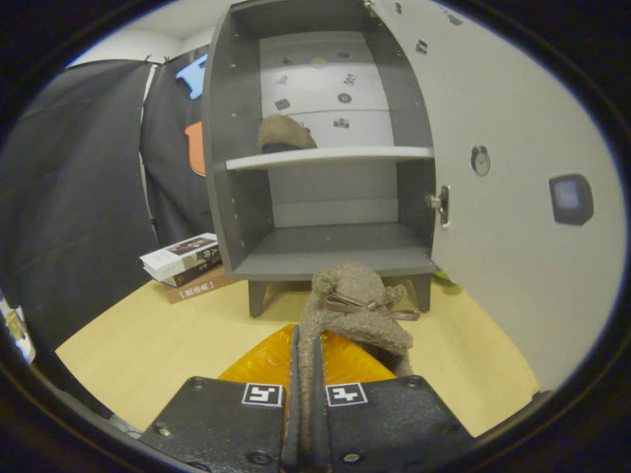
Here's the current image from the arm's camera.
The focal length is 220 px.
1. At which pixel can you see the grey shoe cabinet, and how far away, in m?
231,169, 0.351 m
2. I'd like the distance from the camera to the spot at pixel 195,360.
0.280 m.
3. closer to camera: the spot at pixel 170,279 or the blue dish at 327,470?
I can't see the blue dish here.
